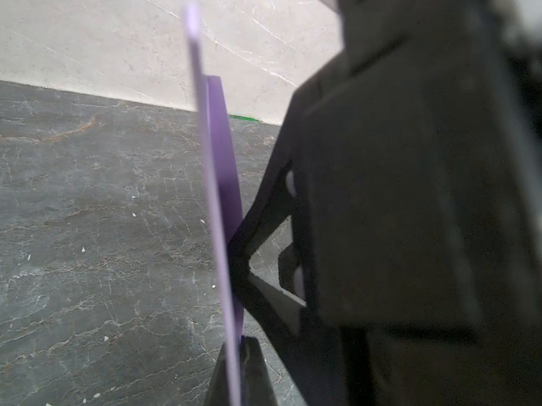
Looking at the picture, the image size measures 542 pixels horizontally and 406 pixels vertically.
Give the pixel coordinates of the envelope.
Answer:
[217, 203]

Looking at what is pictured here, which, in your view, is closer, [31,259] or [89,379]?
[89,379]

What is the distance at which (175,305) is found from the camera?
237 millimetres

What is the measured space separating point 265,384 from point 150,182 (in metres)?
0.291

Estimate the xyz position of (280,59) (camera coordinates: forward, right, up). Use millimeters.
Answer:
(488, 14, 232)

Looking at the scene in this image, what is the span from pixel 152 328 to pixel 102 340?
36 millimetres

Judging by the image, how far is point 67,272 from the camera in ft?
0.714

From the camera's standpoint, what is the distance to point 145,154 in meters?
0.349

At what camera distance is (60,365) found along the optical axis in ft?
0.585

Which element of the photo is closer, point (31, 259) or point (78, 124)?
point (31, 259)

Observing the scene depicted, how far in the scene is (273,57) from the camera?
0.482m

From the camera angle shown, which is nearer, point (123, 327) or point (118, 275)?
point (123, 327)

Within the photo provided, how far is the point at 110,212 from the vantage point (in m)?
0.271

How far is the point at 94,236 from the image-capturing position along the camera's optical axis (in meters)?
0.247

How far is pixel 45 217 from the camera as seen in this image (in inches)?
9.50

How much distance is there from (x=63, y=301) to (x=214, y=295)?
12.1cm

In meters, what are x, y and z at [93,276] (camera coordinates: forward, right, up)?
(0.225, -0.151, -0.058)

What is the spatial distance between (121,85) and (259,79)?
231mm
